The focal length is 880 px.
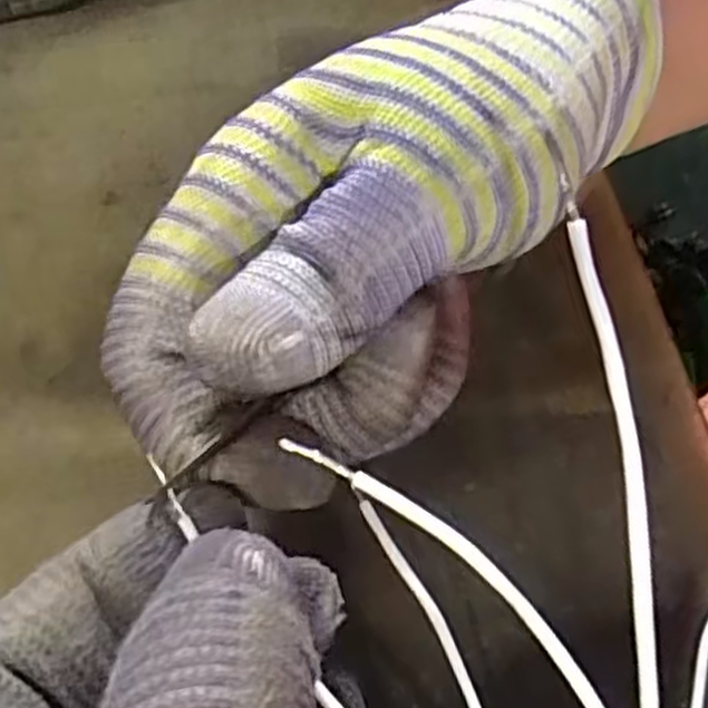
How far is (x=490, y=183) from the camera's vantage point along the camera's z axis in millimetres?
162

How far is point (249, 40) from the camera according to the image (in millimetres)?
340

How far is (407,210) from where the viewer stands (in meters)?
0.158

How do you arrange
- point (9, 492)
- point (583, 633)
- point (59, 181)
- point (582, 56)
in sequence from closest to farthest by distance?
point (582, 56) < point (583, 633) < point (9, 492) < point (59, 181)

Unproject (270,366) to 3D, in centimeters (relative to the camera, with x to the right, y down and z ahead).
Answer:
(-1.4, 0.2, 14.8)

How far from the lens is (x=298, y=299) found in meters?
0.154

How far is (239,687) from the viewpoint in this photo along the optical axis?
10.1cm

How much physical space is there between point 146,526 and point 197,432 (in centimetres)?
2.4

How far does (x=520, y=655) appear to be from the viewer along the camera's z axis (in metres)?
0.206

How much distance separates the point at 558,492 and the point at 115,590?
5.03 inches

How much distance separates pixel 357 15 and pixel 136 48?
8.9 centimetres

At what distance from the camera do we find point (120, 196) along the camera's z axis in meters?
0.288

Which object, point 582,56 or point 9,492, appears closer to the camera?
point 582,56

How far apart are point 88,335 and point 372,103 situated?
0.132m

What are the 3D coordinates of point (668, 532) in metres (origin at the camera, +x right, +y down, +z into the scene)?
(0.077, 0.043, 0.222)

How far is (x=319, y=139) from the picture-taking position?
0.165 m

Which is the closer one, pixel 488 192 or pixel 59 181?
pixel 488 192

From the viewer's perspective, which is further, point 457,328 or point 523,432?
point 523,432

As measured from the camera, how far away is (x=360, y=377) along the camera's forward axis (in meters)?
0.174

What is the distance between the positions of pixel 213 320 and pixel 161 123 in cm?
18.7

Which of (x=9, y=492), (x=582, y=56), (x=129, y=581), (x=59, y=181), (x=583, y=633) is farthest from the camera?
(x=59, y=181)

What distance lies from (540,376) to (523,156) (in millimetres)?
94

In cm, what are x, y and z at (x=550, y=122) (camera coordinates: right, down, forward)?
(3.8, -4.5, 17.0)
